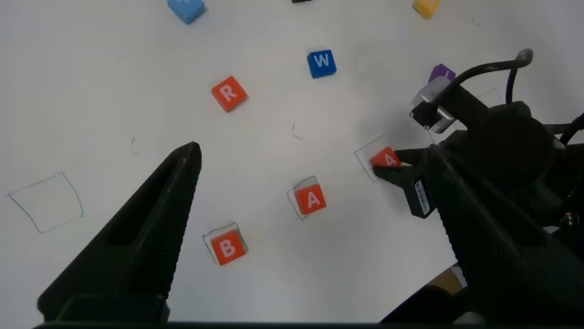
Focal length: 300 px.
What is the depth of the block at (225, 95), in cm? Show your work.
Actual size ≈ 3.1 cm
Edges: (218, 102), (239, 85)
Size in pixels = √((239 - 218)² + (102 - 85)²) = 27 px
Distance = focal length × actual size / size in pixels = 300 × 3.1 / 27 = 34.4 cm
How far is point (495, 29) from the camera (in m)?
0.486
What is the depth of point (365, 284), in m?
0.375
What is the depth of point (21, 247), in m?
0.285
